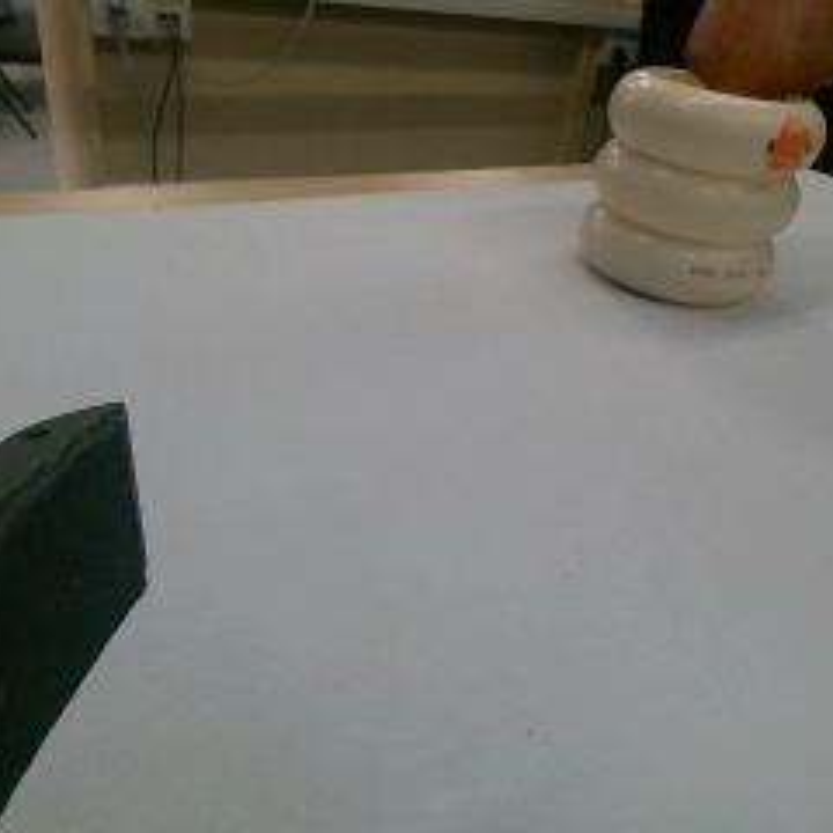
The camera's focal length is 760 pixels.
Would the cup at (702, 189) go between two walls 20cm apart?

Yes

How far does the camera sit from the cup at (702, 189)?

349mm

